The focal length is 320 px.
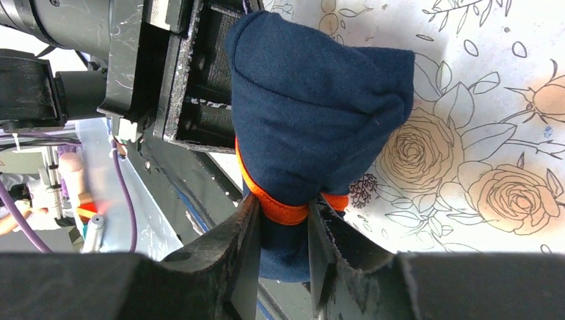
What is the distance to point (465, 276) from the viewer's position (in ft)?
0.11

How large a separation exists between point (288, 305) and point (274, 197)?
0.15 metres

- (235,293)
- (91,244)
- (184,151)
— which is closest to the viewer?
(235,293)

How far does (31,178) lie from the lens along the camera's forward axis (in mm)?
1307

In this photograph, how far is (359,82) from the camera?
10.3 centimetres

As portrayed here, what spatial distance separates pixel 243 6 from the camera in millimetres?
122

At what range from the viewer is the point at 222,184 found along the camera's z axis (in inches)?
10.97

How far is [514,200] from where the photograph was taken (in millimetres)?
117

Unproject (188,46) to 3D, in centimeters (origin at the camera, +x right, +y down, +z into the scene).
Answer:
(-3.7, -4.4, 12.4)

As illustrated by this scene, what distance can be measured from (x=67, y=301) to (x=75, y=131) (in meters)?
0.84

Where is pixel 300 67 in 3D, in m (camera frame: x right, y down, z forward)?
(0.006, -0.030, 0.102)

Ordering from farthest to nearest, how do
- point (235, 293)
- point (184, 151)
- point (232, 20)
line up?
1. point (184, 151)
2. point (232, 20)
3. point (235, 293)

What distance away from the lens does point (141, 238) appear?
486mm

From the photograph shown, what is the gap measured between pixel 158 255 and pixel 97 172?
319 millimetres

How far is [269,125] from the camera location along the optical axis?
113mm

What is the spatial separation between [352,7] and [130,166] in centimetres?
41.2

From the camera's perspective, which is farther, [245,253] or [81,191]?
[81,191]

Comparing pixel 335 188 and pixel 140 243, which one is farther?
pixel 140 243

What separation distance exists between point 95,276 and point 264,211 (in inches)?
3.85

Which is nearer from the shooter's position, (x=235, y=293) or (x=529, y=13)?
(x=235, y=293)

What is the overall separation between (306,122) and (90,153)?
0.70m

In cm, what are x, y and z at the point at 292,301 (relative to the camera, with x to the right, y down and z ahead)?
(0.7, 10.3, 23.2)

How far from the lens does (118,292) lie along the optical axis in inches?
1.26
